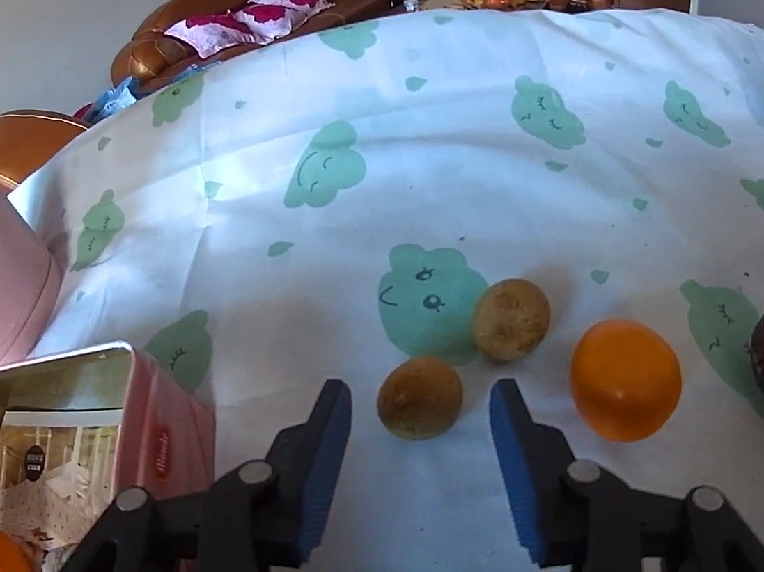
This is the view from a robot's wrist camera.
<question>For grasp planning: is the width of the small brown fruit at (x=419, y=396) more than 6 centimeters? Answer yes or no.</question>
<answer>No.</answer>
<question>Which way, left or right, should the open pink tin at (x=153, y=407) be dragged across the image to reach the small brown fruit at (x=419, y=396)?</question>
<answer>right</answer>
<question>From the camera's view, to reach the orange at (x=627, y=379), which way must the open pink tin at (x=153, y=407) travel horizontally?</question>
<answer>right</answer>
